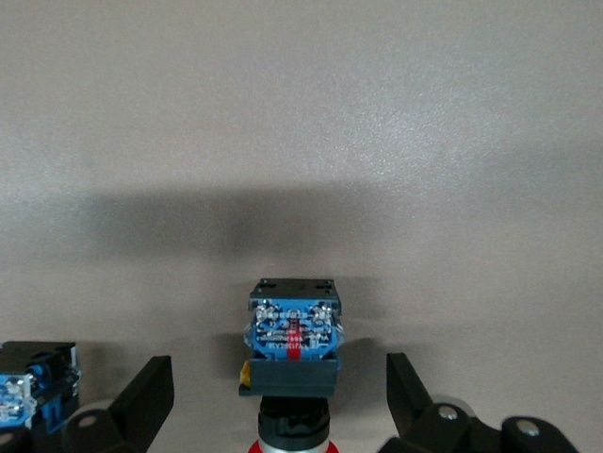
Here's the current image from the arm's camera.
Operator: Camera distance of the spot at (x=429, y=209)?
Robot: Roughly 154 millimeters from the viewpoint.
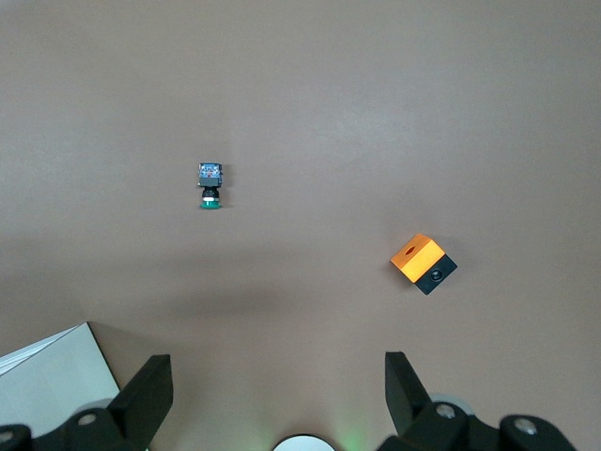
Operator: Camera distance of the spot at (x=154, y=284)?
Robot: Roughly 683 millimeters from the viewpoint.
